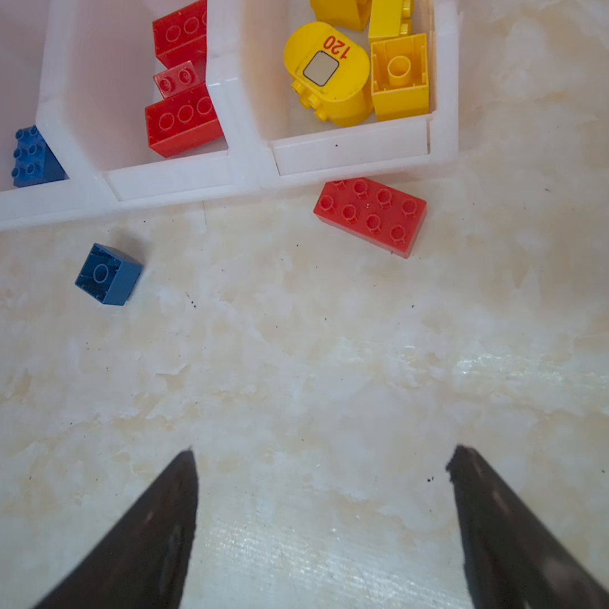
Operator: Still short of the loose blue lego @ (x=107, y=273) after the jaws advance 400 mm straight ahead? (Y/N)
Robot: N
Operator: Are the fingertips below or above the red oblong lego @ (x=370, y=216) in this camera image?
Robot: below
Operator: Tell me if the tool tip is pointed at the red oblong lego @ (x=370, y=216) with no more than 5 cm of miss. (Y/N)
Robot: Y
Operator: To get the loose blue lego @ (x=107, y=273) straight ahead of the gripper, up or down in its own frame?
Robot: down
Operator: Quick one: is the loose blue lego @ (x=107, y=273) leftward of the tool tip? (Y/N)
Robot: Y
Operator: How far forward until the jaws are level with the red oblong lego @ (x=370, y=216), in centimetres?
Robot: 15
